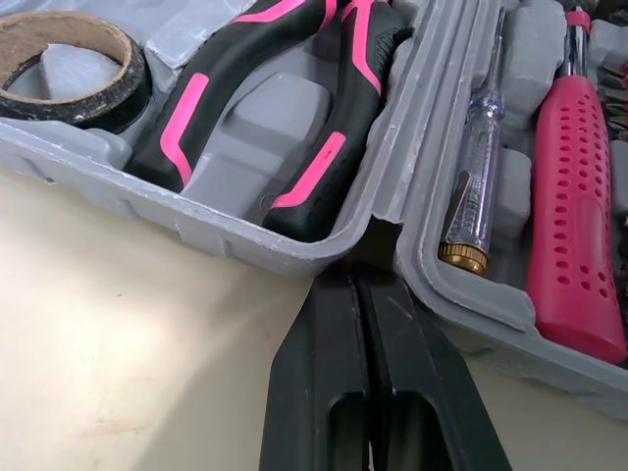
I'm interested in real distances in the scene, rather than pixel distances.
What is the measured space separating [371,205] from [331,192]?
1.1cm

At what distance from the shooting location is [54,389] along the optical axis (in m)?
0.084

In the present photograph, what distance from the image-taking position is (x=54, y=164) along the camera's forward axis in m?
0.080

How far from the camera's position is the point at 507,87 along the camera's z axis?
0.420 ft

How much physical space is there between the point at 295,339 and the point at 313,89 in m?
0.079

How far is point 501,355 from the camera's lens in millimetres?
85

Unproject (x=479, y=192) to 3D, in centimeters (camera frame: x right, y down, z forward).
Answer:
(4.2, -1.1, 10.1)

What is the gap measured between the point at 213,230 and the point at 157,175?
2.0cm

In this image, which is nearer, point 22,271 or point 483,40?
point 22,271

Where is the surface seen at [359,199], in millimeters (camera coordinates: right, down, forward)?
(9, -8, 86)

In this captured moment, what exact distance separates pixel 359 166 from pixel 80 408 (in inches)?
3.33

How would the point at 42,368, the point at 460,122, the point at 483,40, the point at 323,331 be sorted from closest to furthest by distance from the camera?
the point at 323,331, the point at 42,368, the point at 460,122, the point at 483,40

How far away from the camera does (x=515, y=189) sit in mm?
108

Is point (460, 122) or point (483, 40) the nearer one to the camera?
point (460, 122)

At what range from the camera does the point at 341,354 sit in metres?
0.060

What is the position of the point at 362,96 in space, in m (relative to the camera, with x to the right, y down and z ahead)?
(0.012, -0.039, 0.107)

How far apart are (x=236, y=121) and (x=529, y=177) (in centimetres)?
8.6

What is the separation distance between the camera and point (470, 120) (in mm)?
118

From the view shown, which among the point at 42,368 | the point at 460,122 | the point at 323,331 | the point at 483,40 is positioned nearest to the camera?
the point at 323,331

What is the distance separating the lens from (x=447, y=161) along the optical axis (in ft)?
0.318

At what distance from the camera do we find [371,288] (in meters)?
0.078

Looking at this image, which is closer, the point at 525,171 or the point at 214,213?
the point at 214,213

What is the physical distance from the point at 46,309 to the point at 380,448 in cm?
8.2
